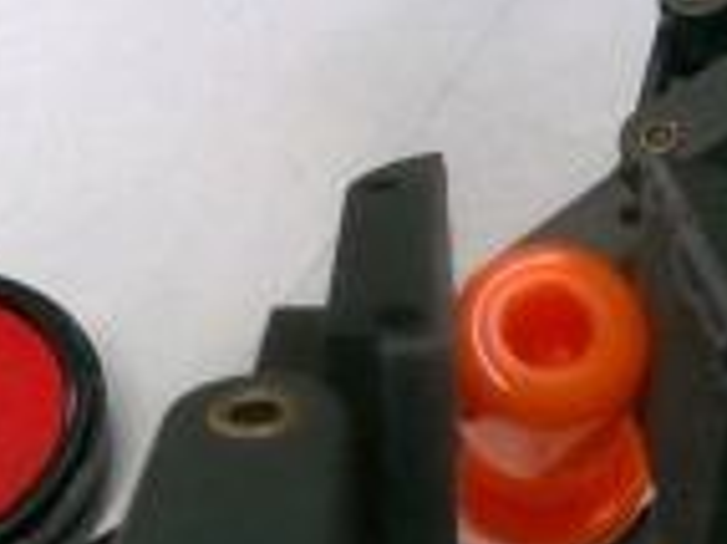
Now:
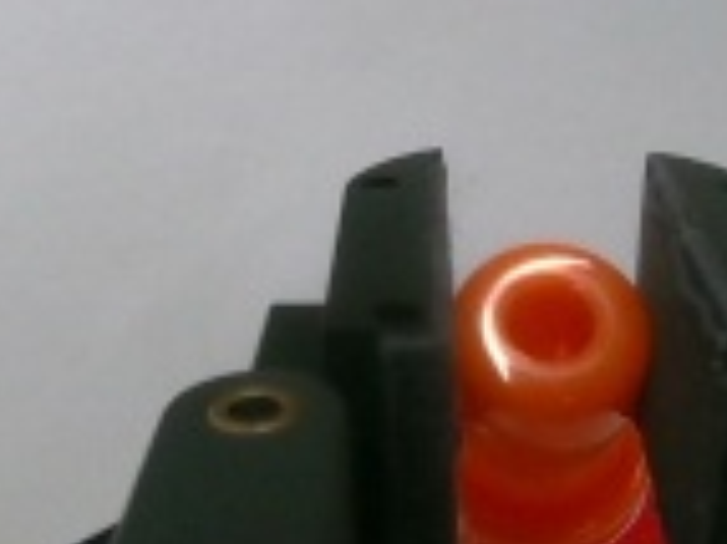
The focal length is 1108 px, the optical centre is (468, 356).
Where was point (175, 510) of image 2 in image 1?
on the gripper
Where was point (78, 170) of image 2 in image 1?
out of view
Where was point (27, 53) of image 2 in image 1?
out of view
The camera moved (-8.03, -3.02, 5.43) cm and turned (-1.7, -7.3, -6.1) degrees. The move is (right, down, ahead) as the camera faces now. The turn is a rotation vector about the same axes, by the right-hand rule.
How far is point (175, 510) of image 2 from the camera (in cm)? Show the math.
In image 1: it moves with the camera, so can't triangulate
Depth by eye: about 6.6 cm
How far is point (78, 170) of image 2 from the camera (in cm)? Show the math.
In image 1: out of view, so can't triangulate
Depth by eye: about 19.5 cm
